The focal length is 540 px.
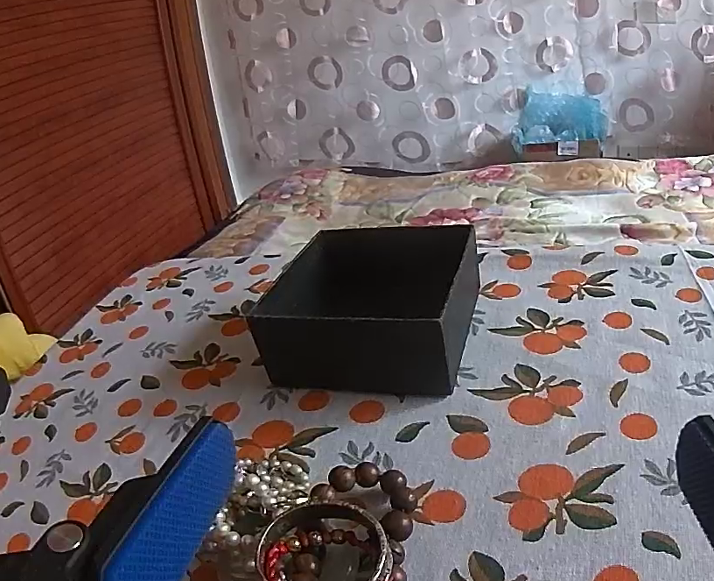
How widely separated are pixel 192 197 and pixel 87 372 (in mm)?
1097

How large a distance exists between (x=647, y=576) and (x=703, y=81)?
6.958 ft

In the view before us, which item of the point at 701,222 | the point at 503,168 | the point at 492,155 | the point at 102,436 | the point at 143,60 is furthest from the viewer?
the point at 492,155

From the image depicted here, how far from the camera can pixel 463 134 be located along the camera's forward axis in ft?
6.986

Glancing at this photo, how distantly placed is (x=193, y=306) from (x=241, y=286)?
5.1 cm

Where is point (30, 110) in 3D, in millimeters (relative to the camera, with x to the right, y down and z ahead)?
(-677, -343, 900)

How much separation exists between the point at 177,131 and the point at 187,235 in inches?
11.20

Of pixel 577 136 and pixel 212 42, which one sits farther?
pixel 212 42

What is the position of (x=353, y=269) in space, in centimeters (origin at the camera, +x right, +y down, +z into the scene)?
(-0.3, -1.7, 43.3)

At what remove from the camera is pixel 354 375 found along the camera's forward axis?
1.097ft

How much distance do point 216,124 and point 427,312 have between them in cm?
226.1

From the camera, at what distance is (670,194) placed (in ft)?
3.838

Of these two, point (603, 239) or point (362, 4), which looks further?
point (362, 4)

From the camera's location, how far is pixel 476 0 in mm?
1839

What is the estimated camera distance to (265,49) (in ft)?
7.144

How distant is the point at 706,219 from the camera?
1025 millimetres

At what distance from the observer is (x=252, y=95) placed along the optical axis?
7.550 ft

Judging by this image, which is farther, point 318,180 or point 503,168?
point 318,180

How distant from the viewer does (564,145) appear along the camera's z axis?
5.981ft

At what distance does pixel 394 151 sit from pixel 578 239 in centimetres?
132.4

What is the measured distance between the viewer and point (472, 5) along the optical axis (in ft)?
6.080

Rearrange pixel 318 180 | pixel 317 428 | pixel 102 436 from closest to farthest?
pixel 317 428 < pixel 102 436 < pixel 318 180

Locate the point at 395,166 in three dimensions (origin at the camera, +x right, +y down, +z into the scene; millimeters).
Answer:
(157, -534, 2281)
